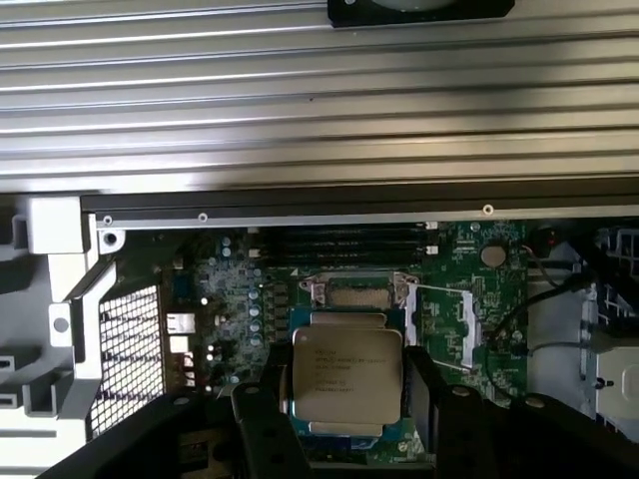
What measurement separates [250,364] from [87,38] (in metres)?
0.340

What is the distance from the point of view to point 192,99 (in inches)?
14.30

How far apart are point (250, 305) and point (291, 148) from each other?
148mm

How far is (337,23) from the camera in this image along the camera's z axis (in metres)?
0.345

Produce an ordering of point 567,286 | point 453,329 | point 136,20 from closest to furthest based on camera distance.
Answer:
1. point 567,286
2. point 453,329
3. point 136,20

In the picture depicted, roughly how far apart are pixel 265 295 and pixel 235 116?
167 millimetres

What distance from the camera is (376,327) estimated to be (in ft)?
0.467

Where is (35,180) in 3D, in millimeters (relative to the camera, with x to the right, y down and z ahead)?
(-274, -62, 375)

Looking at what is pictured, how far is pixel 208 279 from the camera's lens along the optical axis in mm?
352

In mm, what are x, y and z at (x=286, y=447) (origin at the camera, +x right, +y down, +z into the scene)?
(-7, 41, 78)

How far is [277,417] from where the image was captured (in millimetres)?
89

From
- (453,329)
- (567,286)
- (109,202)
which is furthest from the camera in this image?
(453,329)

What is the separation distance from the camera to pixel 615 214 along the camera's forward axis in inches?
7.13

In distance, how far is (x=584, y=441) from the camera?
81mm

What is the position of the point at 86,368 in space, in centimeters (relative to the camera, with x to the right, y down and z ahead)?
(-13.1, 7.1, 22.0)

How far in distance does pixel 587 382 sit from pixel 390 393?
20.3cm

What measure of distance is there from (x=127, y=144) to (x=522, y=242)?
365 millimetres

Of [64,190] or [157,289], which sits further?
[64,190]

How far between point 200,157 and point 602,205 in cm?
31.1

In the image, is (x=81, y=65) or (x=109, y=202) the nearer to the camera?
(x=109, y=202)

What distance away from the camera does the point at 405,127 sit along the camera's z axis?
0.355 metres

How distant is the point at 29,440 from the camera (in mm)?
396

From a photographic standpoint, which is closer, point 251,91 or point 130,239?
point 130,239
